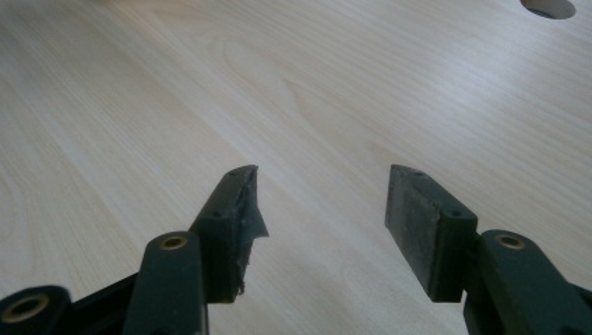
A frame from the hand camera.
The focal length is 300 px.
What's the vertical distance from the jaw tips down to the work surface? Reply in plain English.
I'd estimate 2.7 in.
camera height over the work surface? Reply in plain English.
The camera is at 6.6 in.
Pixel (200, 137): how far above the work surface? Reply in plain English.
It's 0.0 in up.
